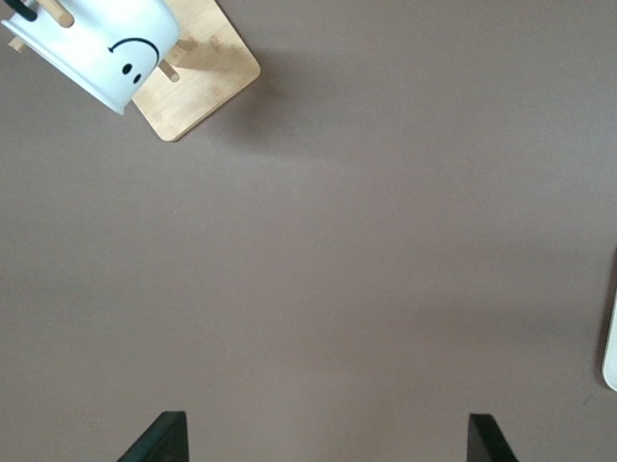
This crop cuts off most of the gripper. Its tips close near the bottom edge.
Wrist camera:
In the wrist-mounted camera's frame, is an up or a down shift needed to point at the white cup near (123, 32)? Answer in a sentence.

To be aimed dead at the white cup near (123, 32), I should move in my camera view up.

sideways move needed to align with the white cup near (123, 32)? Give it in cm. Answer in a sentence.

Taken left-right from the claw, the white cup near (123, 32) is located 16.0 centimeters left.

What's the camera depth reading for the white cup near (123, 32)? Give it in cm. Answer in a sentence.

The white cup near (123, 32) is at a depth of 34.3 centimeters.

